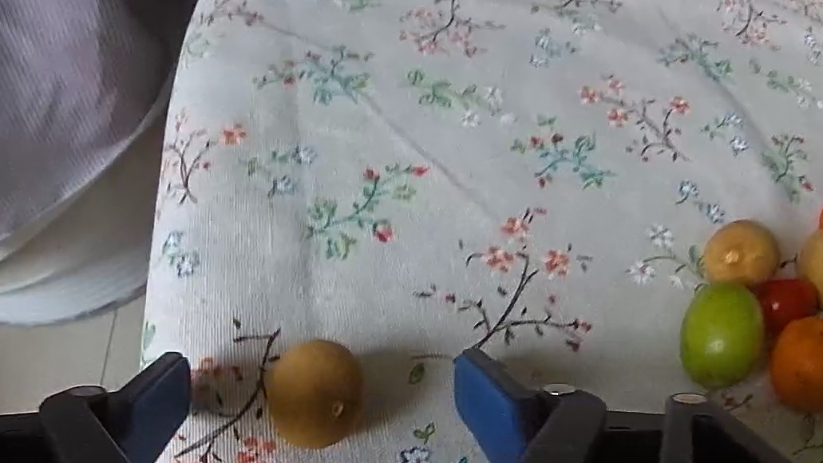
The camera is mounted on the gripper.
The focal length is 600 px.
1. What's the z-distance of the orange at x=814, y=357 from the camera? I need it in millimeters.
about 137mm
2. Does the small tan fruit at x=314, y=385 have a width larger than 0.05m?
no
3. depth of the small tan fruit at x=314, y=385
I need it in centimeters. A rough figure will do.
about 15cm
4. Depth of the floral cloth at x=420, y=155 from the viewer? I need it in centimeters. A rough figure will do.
about 23cm
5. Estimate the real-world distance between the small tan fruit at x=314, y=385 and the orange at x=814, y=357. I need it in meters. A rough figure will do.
about 0.16m
